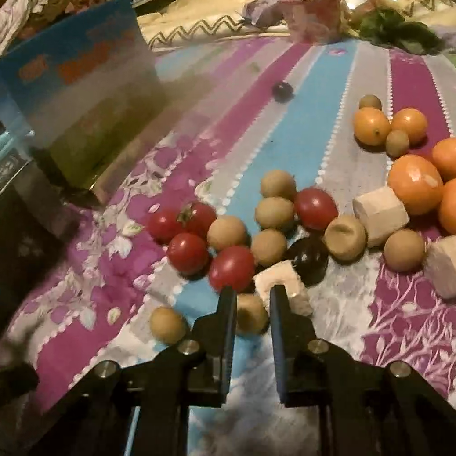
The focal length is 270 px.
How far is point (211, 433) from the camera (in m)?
0.108
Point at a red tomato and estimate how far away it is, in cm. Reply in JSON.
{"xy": [232, 267], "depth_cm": 15.4}
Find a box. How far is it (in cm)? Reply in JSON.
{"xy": [76, 91], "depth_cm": 19.3}
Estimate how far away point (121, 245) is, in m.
0.205
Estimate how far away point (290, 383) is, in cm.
6.9
